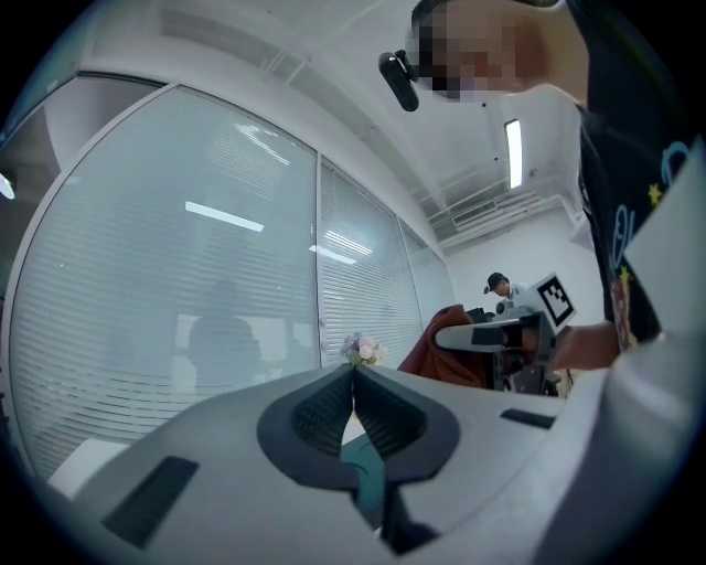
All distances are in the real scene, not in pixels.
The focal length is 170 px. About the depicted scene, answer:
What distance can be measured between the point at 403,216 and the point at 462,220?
1.708 m

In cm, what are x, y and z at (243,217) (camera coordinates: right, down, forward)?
(-40.5, -24.5, 53.3)

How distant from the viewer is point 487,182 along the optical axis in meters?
2.254

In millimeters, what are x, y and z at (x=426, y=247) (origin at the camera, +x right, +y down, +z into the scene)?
(1085, -522, 2287)

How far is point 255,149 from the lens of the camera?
0.634m

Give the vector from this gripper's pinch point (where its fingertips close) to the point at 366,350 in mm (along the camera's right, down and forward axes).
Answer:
(42, 175, 433)

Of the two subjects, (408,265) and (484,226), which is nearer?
(408,265)

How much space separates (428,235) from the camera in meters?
2.687

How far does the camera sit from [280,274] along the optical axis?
1.945 feet

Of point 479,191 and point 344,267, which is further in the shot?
point 479,191

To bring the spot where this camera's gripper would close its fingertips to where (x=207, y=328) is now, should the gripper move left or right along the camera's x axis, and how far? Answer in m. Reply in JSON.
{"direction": "left", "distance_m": 0.411}

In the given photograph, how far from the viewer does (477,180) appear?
7.427 ft

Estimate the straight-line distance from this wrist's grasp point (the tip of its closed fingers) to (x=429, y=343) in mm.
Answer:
116

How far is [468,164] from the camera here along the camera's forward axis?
202.8 centimetres

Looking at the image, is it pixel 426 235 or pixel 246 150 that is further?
pixel 426 235

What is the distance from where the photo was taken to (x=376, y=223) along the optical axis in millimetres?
1316

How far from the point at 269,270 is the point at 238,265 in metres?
0.110

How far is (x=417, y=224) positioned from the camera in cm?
234.1

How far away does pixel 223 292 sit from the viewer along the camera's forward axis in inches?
16.92

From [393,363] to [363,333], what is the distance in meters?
0.312

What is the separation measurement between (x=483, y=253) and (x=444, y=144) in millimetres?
2150

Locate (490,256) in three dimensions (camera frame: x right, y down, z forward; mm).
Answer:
(2687, -523, 2676)

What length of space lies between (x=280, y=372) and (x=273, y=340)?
4.32 inches

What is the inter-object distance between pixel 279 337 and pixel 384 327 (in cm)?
62.4

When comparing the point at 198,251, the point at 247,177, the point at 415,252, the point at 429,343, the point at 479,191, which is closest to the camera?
the point at 429,343

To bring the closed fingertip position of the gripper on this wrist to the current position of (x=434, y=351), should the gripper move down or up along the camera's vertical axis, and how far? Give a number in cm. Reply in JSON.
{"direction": "down", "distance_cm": 2.8}

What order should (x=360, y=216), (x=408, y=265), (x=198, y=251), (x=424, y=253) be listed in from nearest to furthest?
(x=198, y=251), (x=360, y=216), (x=408, y=265), (x=424, y=253)
